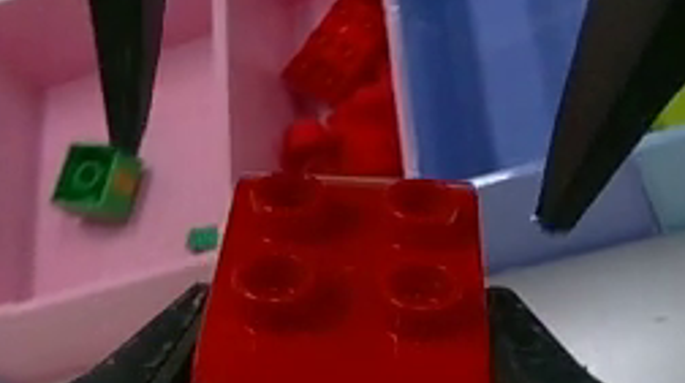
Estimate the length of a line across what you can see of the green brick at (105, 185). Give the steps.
Real size ≈ 3.9 cm
Edges: (63, 168), (137, 198)
Size in the image = √((137 - 63)² + (198 - 168)²) = 80 px
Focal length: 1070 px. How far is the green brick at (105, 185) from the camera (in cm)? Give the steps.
Depth = focal length · real size / size in the image = 1070 · 3.9 / 80 = 52.2 cm
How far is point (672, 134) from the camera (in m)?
0.343
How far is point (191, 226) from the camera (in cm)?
48.4
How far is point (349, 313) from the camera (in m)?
0.118
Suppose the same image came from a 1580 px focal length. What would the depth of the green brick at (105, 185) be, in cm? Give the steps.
Depth = focal length · real size / size in the image = 1580 · 3.9 / 80 = 77.0 cm
